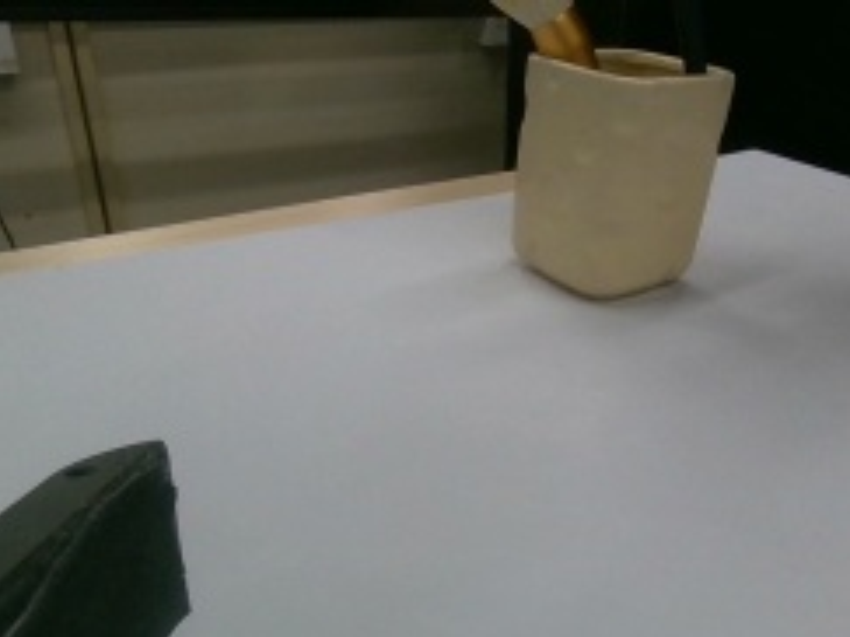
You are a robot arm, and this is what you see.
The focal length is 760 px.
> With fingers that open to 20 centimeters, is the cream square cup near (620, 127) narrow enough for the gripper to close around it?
yes
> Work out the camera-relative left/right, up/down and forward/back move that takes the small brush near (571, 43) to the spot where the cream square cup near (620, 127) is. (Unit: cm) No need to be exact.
2 right / 5 down / 2 back
